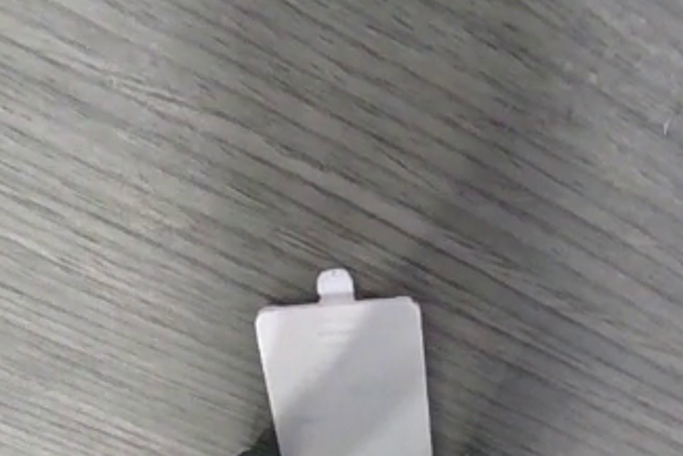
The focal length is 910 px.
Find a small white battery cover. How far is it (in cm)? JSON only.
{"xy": [341, 347], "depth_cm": 13.5}
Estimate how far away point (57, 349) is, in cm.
13.8
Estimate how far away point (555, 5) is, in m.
0.108
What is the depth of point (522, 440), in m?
0.146
